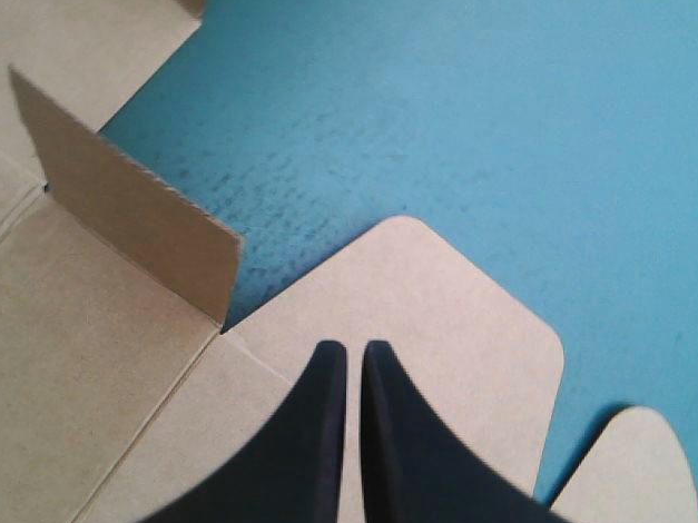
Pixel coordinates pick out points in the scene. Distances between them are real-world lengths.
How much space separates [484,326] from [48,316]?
0.202 m

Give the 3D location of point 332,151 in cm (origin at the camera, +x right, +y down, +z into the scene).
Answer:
(-0.8, -5.4, 26.8)

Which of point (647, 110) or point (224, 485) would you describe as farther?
point (647, 110)

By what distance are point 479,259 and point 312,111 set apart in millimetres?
113

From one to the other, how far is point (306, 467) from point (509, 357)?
231 millimetres

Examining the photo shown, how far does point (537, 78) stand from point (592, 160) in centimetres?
5.5

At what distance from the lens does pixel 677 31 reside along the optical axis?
318 mm

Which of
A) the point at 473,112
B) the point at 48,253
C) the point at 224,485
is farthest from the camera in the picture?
the point at 473,112

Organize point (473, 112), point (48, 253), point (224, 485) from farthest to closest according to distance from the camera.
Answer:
point (473, 112) > point (48, 253) > point (224, 485)

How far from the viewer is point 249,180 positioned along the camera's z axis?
0.849ft

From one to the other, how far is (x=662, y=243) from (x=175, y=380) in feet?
0.879

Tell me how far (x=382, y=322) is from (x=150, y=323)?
0.351 ft

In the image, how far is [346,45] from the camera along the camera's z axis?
271 mm

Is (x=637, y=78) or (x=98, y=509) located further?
(x=637, y=78)

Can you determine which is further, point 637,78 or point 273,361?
point 637,78

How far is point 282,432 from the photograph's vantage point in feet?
0.274

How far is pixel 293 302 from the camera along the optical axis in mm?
261

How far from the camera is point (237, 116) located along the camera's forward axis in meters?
0.258

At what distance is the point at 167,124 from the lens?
9.85 inches

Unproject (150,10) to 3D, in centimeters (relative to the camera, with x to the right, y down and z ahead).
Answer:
(-9.1, -11.5, 24.9)

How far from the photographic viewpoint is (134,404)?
0.243 metres

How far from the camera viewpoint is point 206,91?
0.835 feet

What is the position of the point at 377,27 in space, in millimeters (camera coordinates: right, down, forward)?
(15, -119, 274)
